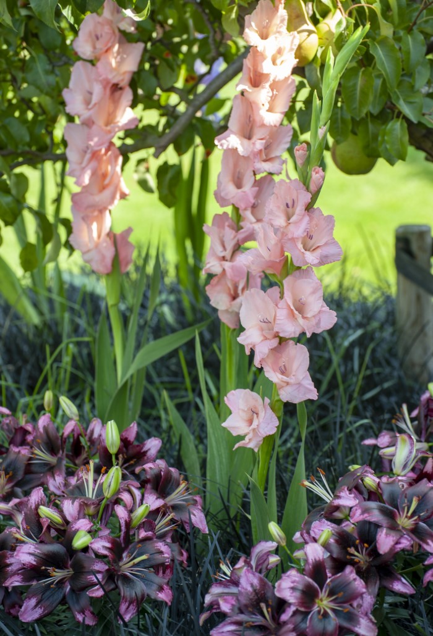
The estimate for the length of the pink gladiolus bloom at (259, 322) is 0.1 m.
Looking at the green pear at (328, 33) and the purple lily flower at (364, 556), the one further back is the green pear.
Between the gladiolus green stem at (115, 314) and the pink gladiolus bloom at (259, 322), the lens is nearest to the pink gladiolus bloom.
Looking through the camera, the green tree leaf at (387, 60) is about 1.5 m away.
